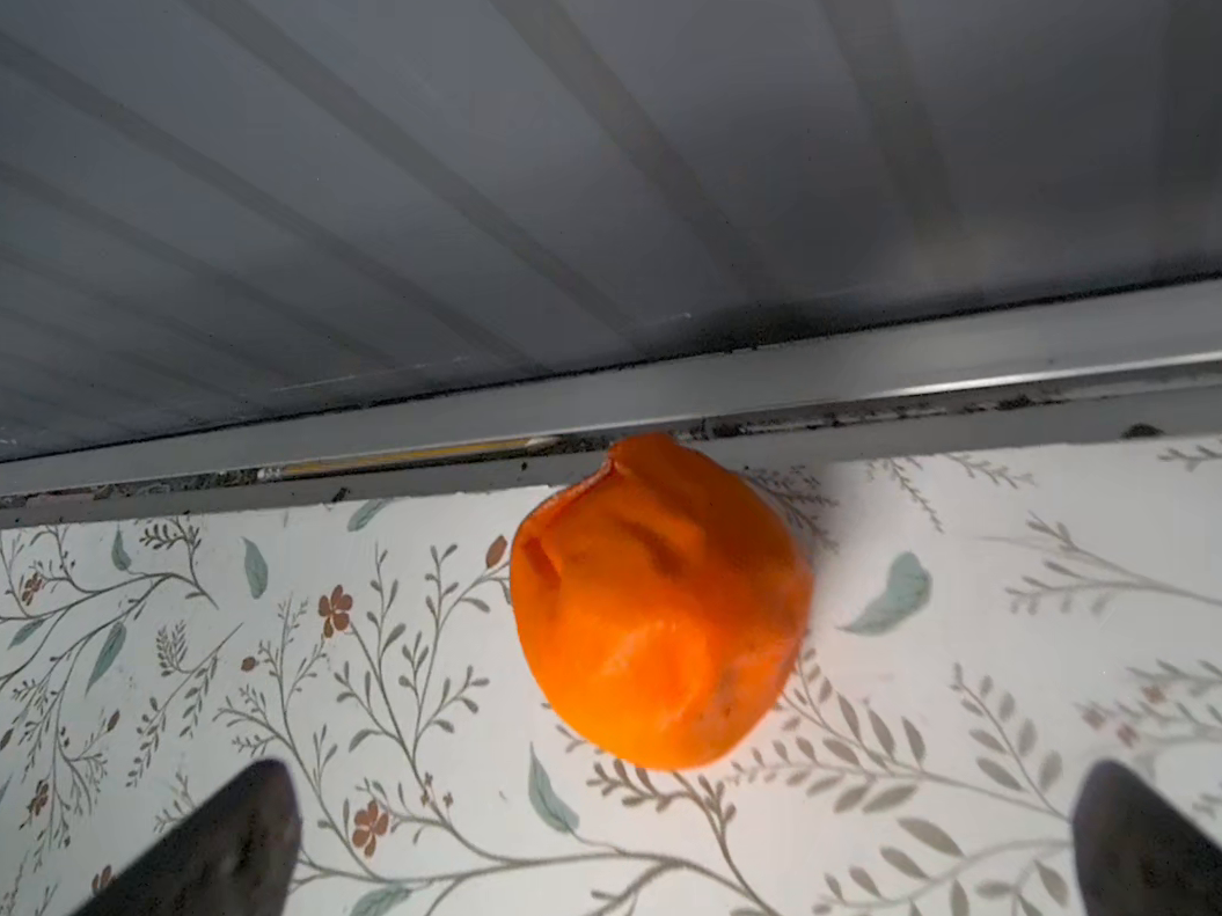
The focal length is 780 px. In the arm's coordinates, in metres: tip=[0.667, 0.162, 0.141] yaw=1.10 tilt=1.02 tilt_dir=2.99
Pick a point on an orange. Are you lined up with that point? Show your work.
Orange: at (663, 584)
Going straight down, the gripper lands at: (912, 792)
Gap right in the picture ≈ -0.032 m
Gap up in the picture ≈ 0.039 m
Picture right, in the arm's axes = (cos(yaw), sin(yaw)) = (cos(1.10), sin(1.10)) = (0.454, 0.891)
Picture up, in the arm's axes = (-sin(yaw), cos(yaw)) = (-0.891, 0.454)
Move = gap right × picture right + gap up × picture up = -0.032 × (0.454, 0.891) + 0.039 × (-0.891, 0.454) = (-0.049, -0.011) m
New position = tip + move = (0.667, 0.162) + (-0.049, -0.011) = (0.618, 0.151) m
Distance to move = √((-0.049)² + (-0.011)²) = 0.050 m
Lined up (within 0.02 m)? 0.050 ≥ 0.02, so no
